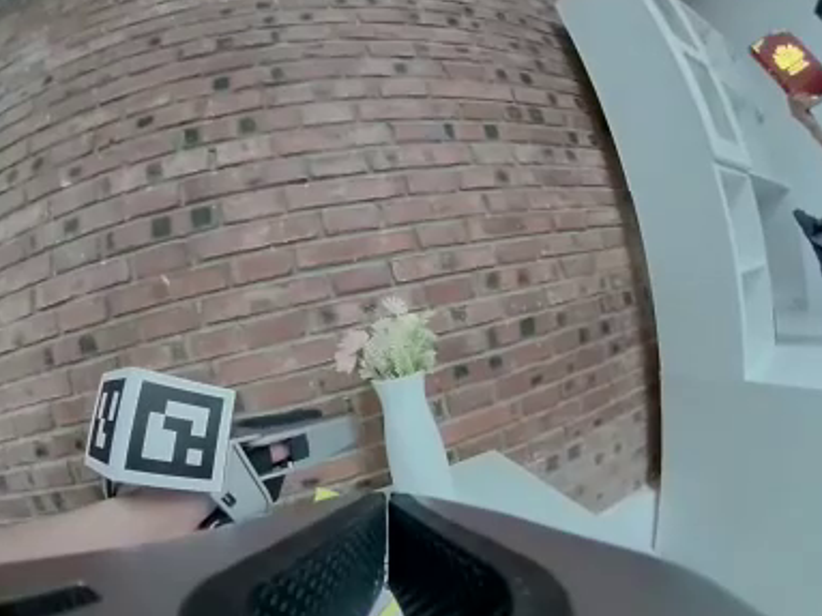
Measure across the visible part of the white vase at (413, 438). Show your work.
Actual span ≈ 7.9 cm
Edges: (387, 444), (439, 434)
Apparent span = sqrt((439 - 387)^2 + (444 - 434)^2) = 53 px
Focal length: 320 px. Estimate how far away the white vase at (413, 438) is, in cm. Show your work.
Distance = focal length * actual span / apparent span = 320 * 7.9 / 53 = 47.7 cm
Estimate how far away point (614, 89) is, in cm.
62.4
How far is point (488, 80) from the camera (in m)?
0.668
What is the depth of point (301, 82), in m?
0.561
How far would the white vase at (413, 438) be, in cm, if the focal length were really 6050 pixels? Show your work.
Distance = focal length * actual span / apparent span = 6050 * 7.9 / 53 = 901.8 cm
